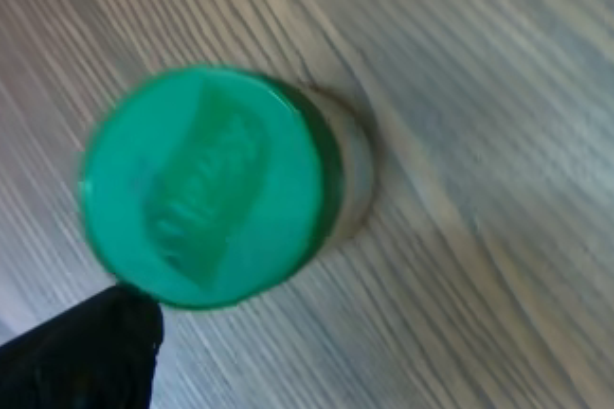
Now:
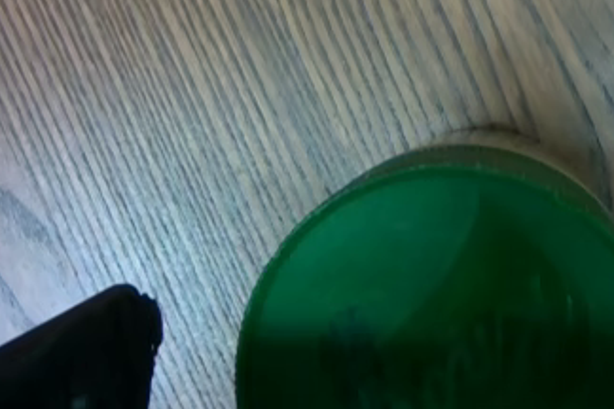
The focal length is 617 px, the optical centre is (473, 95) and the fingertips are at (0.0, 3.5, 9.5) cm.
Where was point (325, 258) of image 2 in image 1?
[122, 131]
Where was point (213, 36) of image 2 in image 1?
[82, 65]
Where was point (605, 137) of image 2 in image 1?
[362, 79]
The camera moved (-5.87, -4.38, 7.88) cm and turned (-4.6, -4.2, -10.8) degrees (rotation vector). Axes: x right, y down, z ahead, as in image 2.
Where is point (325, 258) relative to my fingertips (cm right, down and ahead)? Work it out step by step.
Match in image 1: (122, 131)
Lens distortion: small
With the camera's turn undone = (122, 131) rotated by (4.6, 4.2, 10.8) degrees = (183, 21)
Shift in y = 21 - 258 = -237 px
Pixels from centre = 21 - 95 = -74 px
Depth = (focal length * move down - pixels from centre * move ahead) / shift = (617 * (-4.38) - (-74) * 7.88) / (-237) = (-2702.46 - (-583.12)) / (-237) = -2119.34 / (-237) = 8.9 cm
Right of the camera = (x - centre x) * depth / focal length = (325 - 473) * 8.9 / 617 = -2.1 cm
Down from the camera = (y - centre y) * depth / focal length = (258 - 95) * 8.9 / 617 = 2.4 cm
Offset = (right, down, depth) - fingertips = (-2.1, 2.4, 8.9) - (0.0, 3.5, 9.5) = (-2.1, -1.1, -0.6) cm
Between the fingers? maybe
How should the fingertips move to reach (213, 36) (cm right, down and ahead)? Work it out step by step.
Match in image 1: (82, 65)
Lens distortion: small
With the camera's turn undone = (82, 65) rotated by (4.6, 4.2, 10.8) degrees = (155, -49)
Shift in y = -49 - 36 = -85 px
Pixels from centre = -49 - 95 = -144 px
Depth = (focal length * move down - pixels from centre * move ahead) / shift = (617 * (-4.38) - (-144) * 7.88) / (-85) = (-2702.46 - (-1134.72)) / (-85) = -1567.74 / (-85) = 18.4 cm
Right of the camera = (x - centre x) * depth / focal length = (213 - 473) * 18.4 / 617 = -7.8 cm
Down from the camera = (y - centre y) * depth / focal length = (36 - 95) * 18.4 / 617 = -1.8 cm
Offset = (right, down, depth) - fingertips = (-7.8, -1.8, 18.4) - (0.0, 3.5, 9.5) = (-7.8, -5.3, 8.9) cm
Between the fingers? no
